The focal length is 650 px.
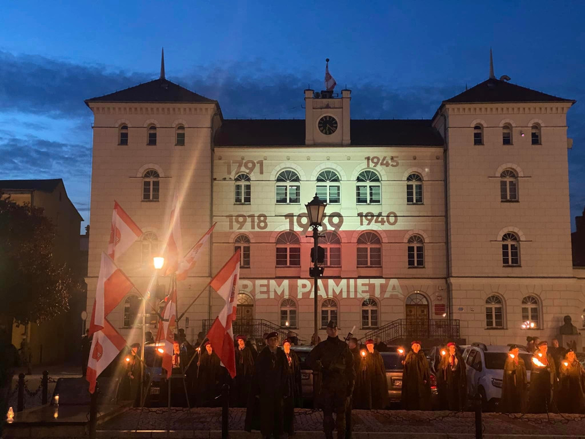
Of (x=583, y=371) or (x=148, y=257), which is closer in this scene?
(x=583, y=371)

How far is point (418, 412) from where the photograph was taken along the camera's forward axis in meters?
14.5

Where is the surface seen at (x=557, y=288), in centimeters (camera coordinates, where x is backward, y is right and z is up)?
(-3256, 1331, -349)

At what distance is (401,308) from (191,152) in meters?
13.5

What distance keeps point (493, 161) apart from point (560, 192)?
3761mm

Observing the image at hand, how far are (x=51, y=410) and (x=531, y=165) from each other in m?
27.2

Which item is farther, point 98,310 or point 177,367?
point 177,367

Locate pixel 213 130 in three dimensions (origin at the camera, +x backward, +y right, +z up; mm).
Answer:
(-34656, -4203, 4754)

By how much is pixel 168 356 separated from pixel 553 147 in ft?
87.9

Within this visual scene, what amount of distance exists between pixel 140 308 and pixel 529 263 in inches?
766

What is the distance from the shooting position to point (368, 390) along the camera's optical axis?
15.0 meters

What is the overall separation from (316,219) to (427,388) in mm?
5973

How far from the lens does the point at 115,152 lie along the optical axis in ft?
110

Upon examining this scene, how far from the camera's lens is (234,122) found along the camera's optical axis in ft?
124

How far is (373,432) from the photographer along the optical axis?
11.9 m

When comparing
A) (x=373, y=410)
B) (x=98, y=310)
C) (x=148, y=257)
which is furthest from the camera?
(x=148, y=257)

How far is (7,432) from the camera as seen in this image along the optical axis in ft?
38.6

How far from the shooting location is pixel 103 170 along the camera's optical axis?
3344 cm

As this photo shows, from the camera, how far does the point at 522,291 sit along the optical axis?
32625 mm

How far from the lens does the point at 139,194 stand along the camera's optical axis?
109 ft

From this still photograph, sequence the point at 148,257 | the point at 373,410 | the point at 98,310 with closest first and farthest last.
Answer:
the point at 98,310
the point at 373,410
the point at 148,257

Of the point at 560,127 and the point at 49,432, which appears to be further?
the point at 560,127

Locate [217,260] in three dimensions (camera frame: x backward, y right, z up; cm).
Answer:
(-3341, -385, -214)
